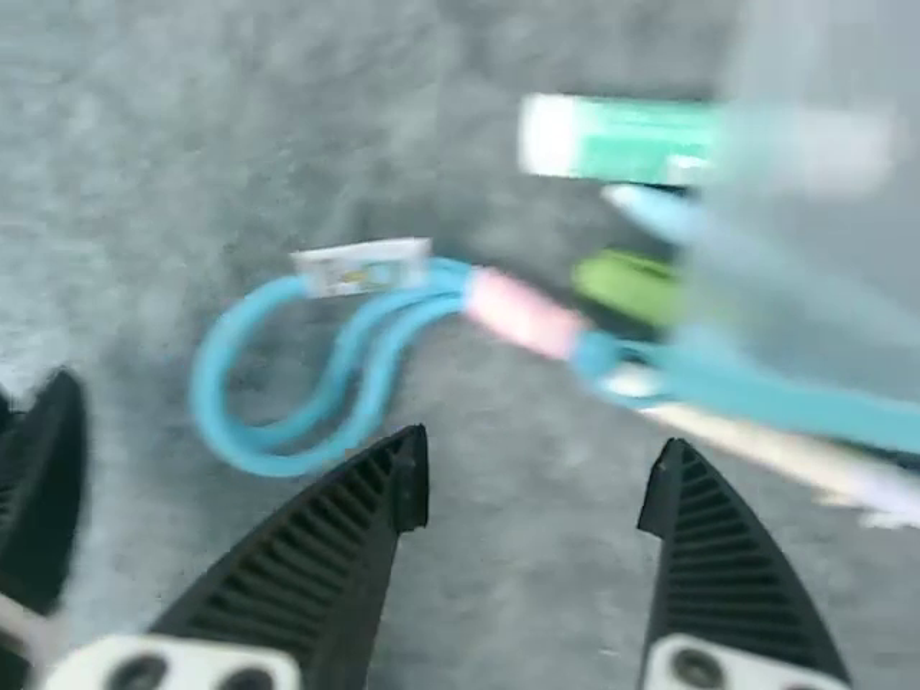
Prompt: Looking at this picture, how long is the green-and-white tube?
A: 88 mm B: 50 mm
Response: B: 50 mm

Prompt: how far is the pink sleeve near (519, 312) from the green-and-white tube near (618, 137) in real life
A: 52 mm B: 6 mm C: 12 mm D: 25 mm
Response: A: 52 mm

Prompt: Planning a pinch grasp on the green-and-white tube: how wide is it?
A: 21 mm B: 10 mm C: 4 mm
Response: A: 21 mm

